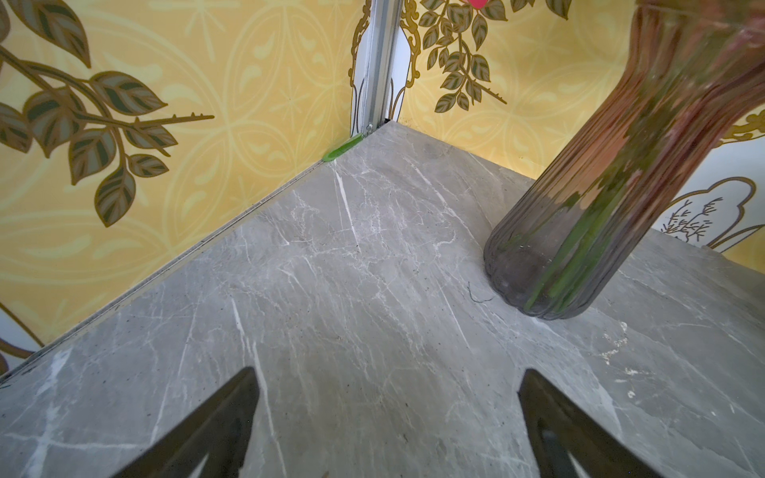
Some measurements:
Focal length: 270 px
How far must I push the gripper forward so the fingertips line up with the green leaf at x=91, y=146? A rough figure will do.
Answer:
About 13 centimetres.
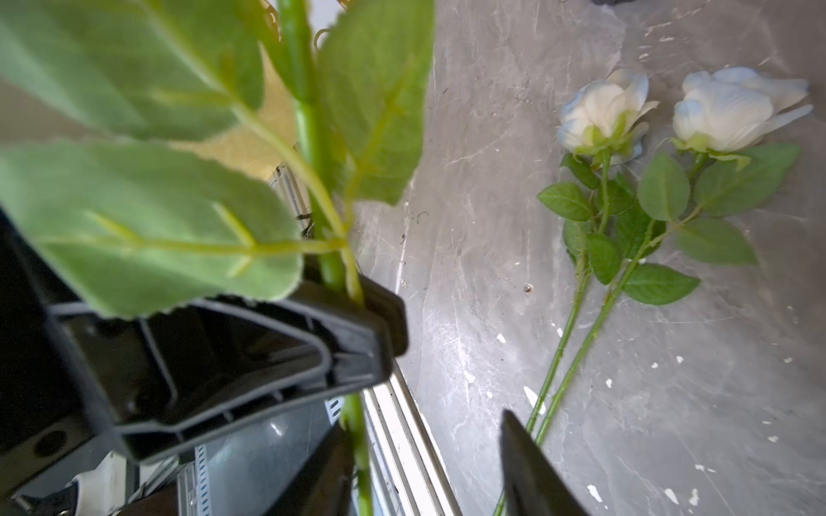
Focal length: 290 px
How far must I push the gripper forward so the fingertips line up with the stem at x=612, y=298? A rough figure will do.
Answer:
About 16 centimetres.
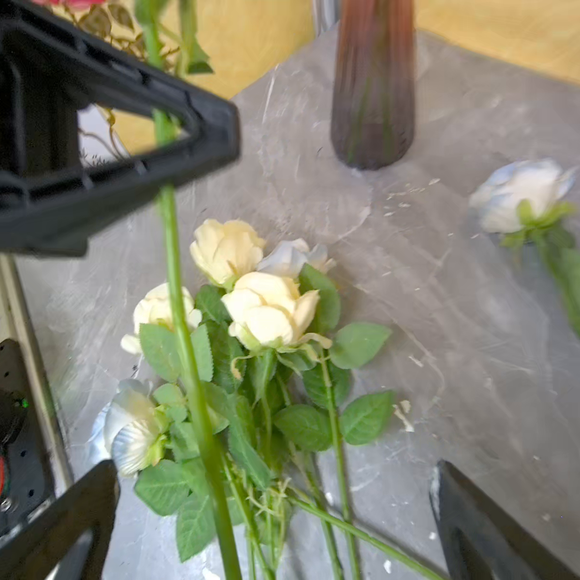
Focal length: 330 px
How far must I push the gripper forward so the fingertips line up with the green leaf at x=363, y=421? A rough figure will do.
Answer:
About 13 centimetres.
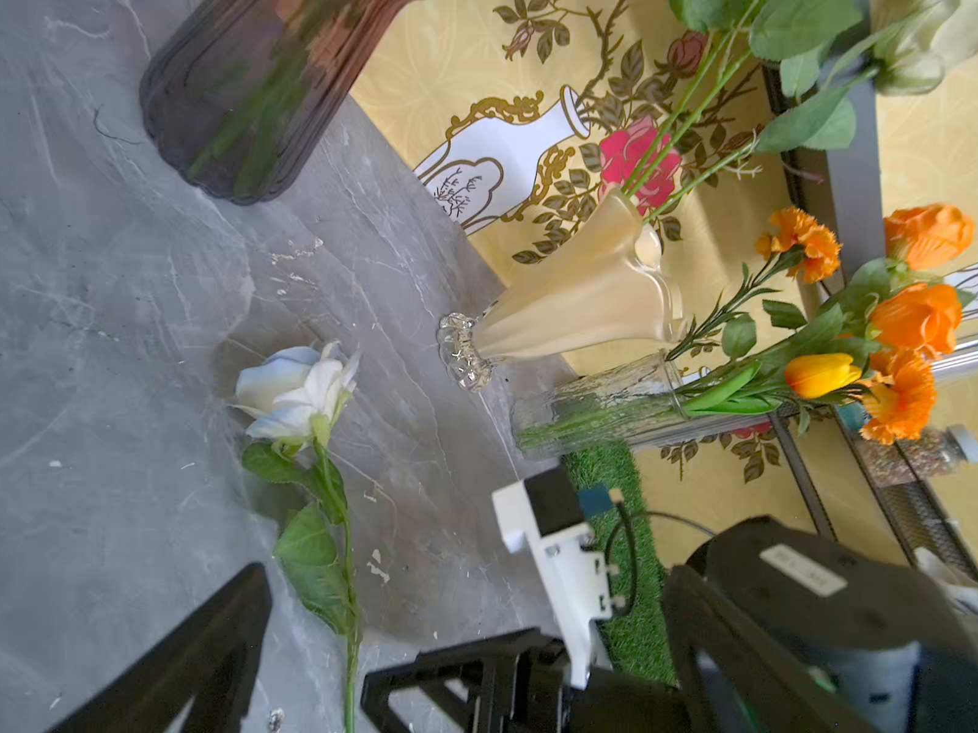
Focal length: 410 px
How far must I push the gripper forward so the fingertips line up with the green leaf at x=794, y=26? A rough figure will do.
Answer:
About 24 centimetres.
